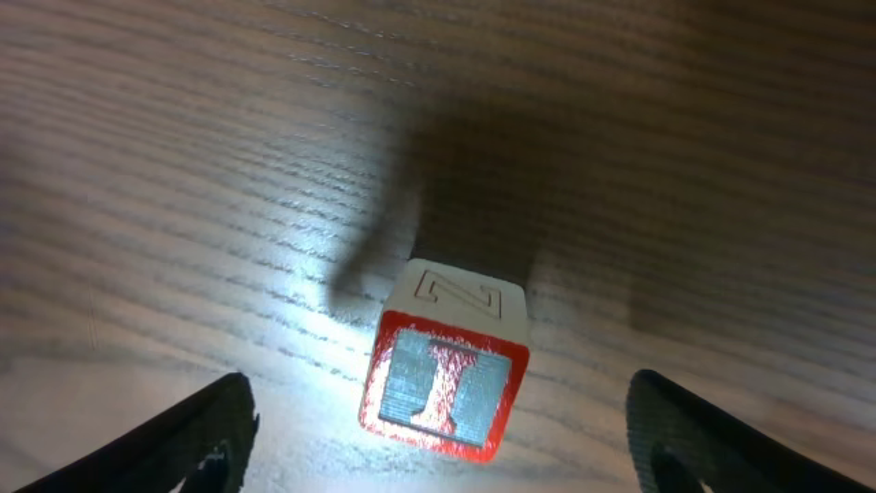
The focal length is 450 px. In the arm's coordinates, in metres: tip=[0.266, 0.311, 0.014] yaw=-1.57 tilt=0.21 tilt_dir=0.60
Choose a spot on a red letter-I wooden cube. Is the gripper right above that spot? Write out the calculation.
Red letter-I wooden cube: at (452, 351)
Going straight down, the gripper lands at: (432, 407)
Gap right in the picture: about 0.004 m
Gap up in the picture: about 0.016 m
Picture right, in the arm's axes = (cos(yaw), sin(yaw)) = (cos(-1.57), sin(-1.57)) = (0.001, -1.000)
Picture up, in the arm's axes = (-sin(yaw), cos(yaw)) = (1.000, 0.001)
Move = gap right * picture right + gap up * picture up = 0.004 * (0.001, -1.000) + 0.016 * (1.000, 0.001) = (0.016, -0.004) m
Goal = tip + move = (0.266, 0.311) + (0.016, -0.004) = (0.282, 0.307) m
Distance to move = sqrt(0.016^2 + (-0.004)^2) = 0.016 m
Lined up (within 0.02 m)? 0.016 < 0.02, so yes
